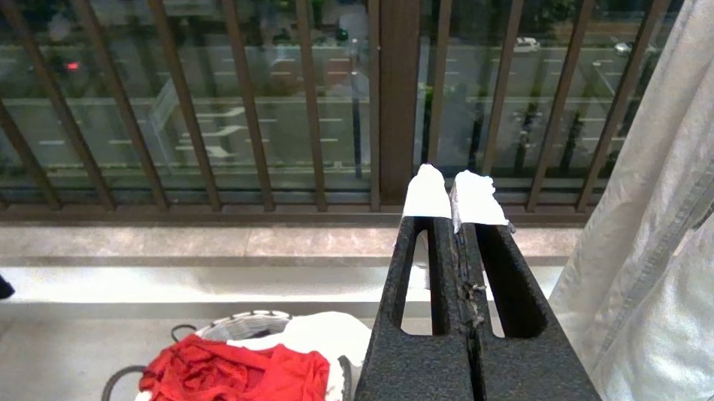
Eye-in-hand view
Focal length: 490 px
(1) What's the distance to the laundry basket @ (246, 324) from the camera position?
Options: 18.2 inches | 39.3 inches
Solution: 39.3 inches
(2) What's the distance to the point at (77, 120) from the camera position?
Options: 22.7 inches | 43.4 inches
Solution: 43.4 inches
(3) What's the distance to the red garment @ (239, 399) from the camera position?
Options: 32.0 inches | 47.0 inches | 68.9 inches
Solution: 32.0 inches
